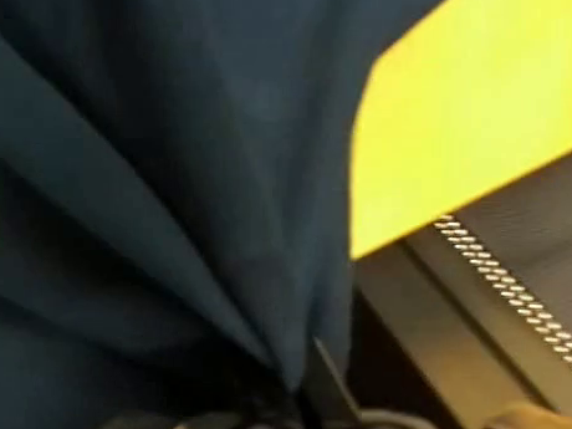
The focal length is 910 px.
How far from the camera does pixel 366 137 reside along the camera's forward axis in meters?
0.37

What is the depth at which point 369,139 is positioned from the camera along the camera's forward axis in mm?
372

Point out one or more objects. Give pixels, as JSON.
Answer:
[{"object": "navy cloth", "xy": [23, 110]}]

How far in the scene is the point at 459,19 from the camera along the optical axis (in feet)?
1.17

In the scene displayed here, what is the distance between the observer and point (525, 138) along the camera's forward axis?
0.40m

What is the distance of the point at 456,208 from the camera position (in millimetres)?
412

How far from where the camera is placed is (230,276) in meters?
0.16

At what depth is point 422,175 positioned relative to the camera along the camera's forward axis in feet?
1.28

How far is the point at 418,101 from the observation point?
0.37 metres
